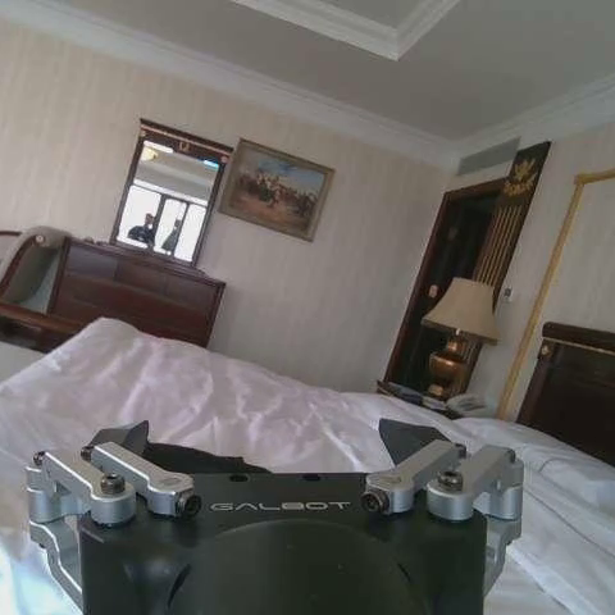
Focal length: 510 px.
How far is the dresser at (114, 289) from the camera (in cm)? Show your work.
Physical size ≈ 112.8 cm
Edges: (56, 276), (215, 313)
Apparent size = √((215 - 56)² + (313 - 276)²) = 163 px
Distance from the camera = focal length · physical size / apparent size = 510 · 112.8 / 163 = 352.9 cm
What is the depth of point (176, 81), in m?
3.870
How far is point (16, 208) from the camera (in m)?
3.852
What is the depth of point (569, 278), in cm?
254.2
